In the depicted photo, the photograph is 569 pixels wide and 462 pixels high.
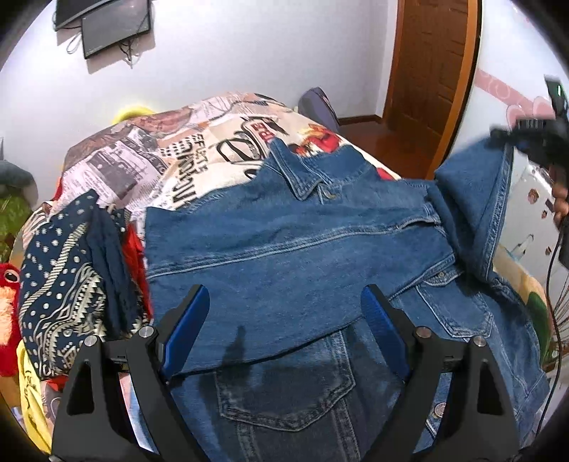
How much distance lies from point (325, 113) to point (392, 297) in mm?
1415

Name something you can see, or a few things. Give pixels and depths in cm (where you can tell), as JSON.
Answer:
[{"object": "raised sleeve", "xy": [477, 199]}, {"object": "blue denim jacket", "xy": [302, 249], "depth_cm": 23.7}, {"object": "wooden door", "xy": [427, 71], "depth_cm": 112.2}, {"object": "red plush toy", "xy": [7, 284]}, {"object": "newspaper-print cover", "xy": [160, 160], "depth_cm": 42.5}]

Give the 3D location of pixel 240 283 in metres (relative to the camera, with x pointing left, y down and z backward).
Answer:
(0.043, 0.052, -0.204)

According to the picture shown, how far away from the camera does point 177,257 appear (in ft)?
0.697

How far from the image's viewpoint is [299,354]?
0.545ft

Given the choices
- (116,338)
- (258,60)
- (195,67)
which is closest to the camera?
(116,338)

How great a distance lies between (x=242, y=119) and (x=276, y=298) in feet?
1.409

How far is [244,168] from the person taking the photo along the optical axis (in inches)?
13.22

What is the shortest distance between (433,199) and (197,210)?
362 millimetres

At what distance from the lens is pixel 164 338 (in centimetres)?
6.6

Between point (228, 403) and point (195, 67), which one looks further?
point (195, 67)

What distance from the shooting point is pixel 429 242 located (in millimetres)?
257

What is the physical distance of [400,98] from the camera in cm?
150.1

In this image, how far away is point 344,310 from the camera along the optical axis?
19.0 cm

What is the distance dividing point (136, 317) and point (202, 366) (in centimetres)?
10.4

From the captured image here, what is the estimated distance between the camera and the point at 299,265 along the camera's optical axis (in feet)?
0.736

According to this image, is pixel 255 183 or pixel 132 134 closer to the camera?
pixel 255 183

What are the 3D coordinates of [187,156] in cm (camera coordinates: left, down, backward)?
(21.0, -15.9, -42.3)
